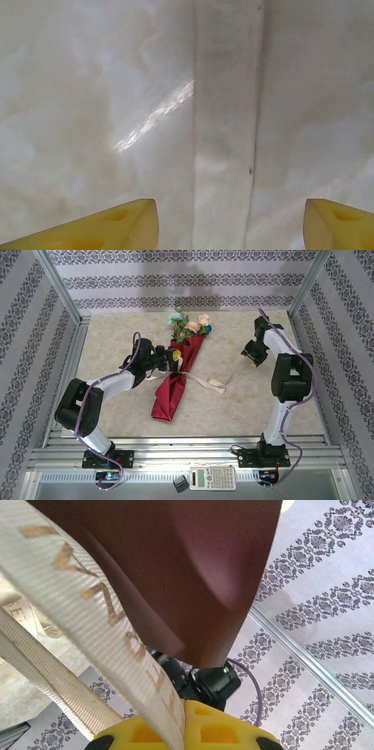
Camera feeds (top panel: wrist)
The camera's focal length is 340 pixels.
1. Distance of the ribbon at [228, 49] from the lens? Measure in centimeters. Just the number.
12.4
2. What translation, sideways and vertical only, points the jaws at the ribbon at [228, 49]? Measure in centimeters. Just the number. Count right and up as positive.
(+0.0, +3.1)
